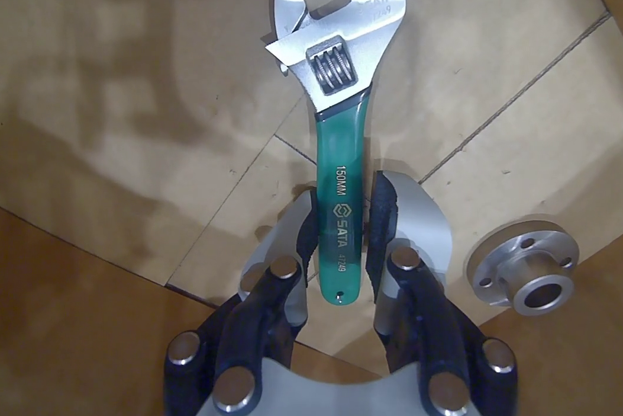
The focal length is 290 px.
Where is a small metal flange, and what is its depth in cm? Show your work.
Location: (522, 266)
Endpoints: (471, 256), (570, 274)
Size in the image = √((570 - 471)² + (274 - 256)²) = 101 px
Physical size ≈ 4.6 cm
Depth = focal length × physical size / size in the image = 290 × 4.6 / 101 = 13.2 cm
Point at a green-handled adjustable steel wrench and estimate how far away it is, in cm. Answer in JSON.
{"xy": [333, 54], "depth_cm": 9.1}
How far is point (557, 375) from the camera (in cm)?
13.7
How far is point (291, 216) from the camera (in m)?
0.108
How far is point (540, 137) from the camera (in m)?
0.113
